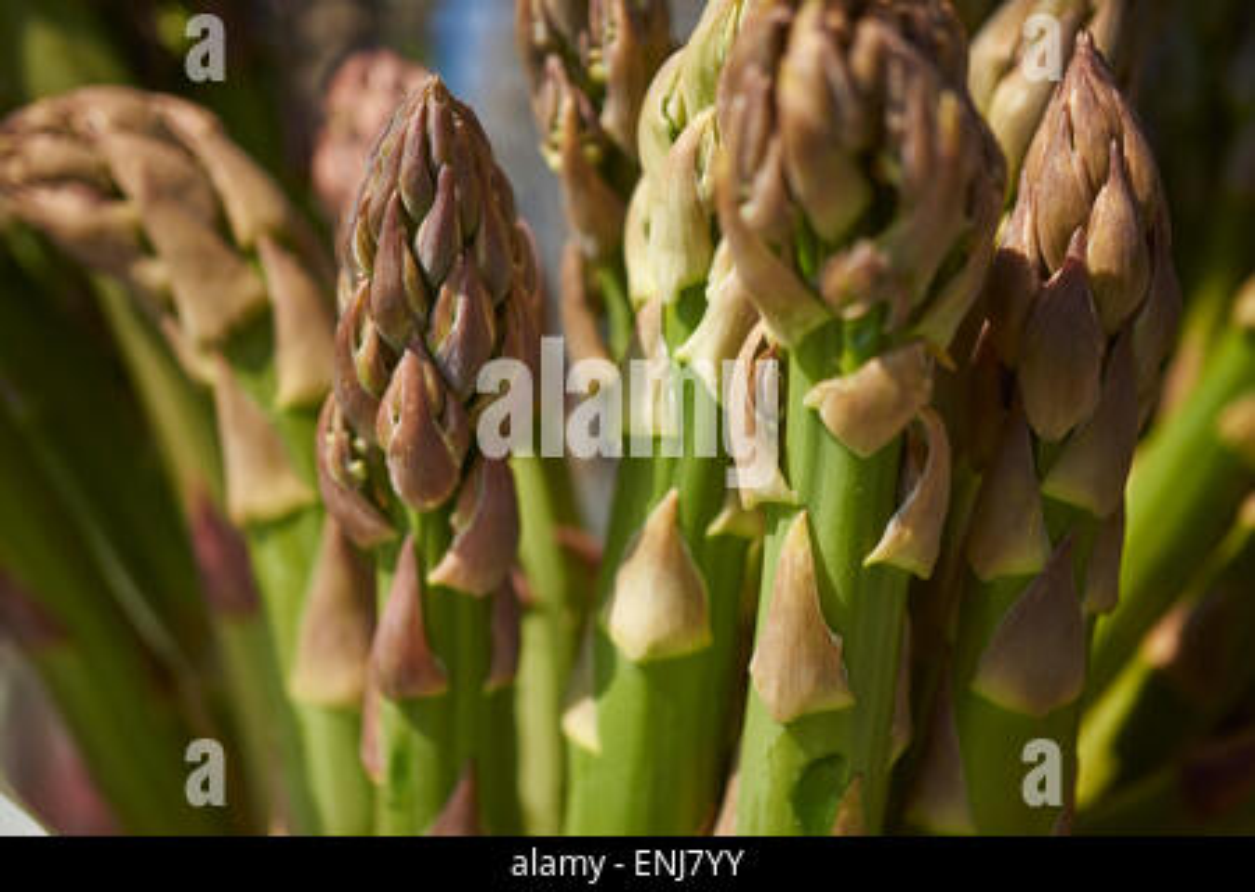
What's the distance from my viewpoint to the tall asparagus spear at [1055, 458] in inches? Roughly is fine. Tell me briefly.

The tall asparagus spear at [1055, 458] sits about 8 inches away.

